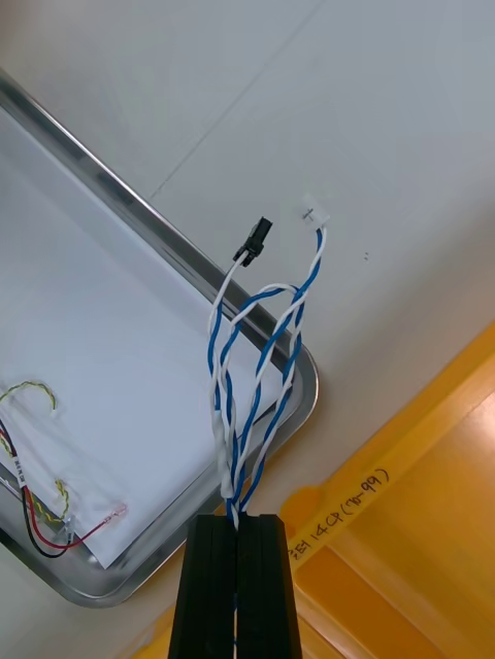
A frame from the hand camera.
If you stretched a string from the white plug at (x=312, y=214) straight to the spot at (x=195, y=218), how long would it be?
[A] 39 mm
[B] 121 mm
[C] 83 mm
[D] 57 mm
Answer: [C]
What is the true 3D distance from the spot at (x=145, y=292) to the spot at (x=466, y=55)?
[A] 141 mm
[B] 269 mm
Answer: [B]
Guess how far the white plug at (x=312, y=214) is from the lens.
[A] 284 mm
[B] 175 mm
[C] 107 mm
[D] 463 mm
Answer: [A]
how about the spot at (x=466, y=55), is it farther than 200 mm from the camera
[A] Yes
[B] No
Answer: [A]
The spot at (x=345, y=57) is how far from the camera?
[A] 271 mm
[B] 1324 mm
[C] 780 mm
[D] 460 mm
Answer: [A]
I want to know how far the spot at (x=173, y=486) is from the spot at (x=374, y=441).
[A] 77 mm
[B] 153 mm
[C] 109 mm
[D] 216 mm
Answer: [B]
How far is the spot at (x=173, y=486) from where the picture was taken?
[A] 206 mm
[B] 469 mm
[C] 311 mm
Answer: [C]
